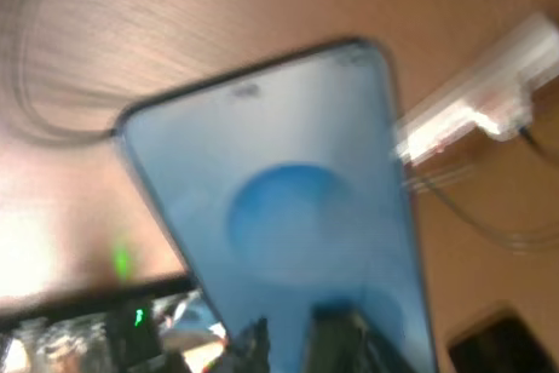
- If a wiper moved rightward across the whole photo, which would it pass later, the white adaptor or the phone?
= the white adaptor
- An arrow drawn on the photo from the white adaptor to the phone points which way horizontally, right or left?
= left
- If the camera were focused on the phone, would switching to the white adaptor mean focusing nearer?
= no
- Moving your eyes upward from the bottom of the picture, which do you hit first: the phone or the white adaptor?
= the phone
